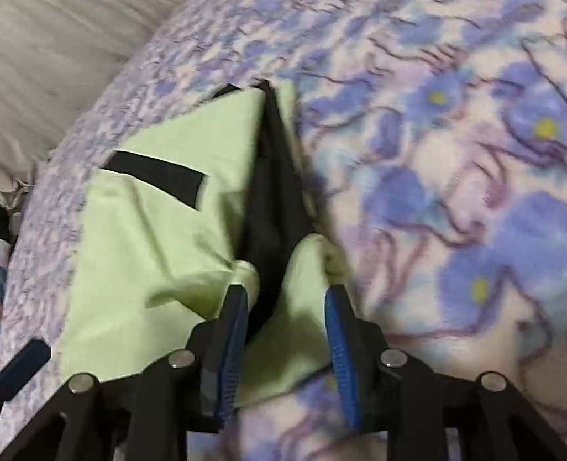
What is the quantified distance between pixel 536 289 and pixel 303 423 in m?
0.123

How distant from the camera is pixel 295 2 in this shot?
0.398 meters

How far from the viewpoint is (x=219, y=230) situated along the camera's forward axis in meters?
0.201

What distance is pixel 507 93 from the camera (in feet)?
0.484

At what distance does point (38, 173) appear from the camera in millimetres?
1309

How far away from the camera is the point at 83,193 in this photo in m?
0.598

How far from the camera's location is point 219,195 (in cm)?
21.1

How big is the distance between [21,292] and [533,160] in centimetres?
100.6

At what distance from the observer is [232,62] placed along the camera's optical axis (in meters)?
0.424

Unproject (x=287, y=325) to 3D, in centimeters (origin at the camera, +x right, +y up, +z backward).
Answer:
(0.2, -4.7, -16.5)

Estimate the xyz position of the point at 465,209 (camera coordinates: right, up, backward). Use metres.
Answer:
(0.085, 0.009, -0.141)

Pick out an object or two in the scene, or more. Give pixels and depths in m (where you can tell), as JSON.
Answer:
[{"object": "green garment", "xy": [152, 246]}, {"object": "purple flowered bed cover", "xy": [505, 102], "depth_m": 0.146}]

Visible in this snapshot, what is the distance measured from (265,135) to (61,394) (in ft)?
0.705

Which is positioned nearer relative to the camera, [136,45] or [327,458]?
[327,458]

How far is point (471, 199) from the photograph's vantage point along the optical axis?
0.459 ft

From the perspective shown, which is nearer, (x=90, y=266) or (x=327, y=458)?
(x=327, y=458)

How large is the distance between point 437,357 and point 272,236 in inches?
4.22

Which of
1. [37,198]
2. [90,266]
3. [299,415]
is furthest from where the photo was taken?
[37,198]
